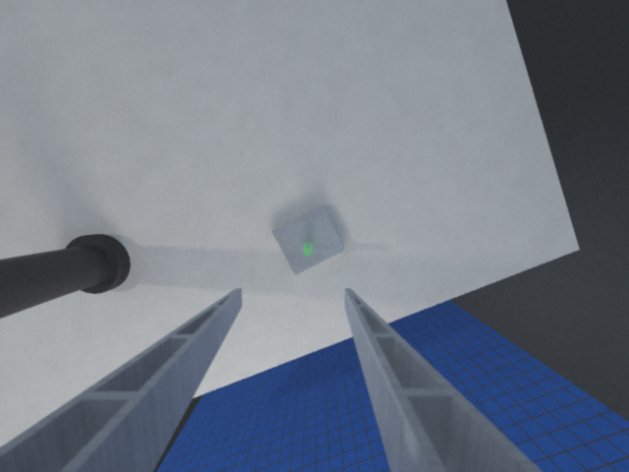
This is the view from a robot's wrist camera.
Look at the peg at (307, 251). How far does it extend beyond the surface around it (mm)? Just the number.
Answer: 54
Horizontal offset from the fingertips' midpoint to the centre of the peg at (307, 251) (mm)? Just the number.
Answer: 5
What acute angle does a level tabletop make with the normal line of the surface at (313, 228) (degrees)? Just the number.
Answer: 90
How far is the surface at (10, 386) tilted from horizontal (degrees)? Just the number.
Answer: 0
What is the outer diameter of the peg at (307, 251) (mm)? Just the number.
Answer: 10
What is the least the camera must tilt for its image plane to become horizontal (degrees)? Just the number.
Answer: 6
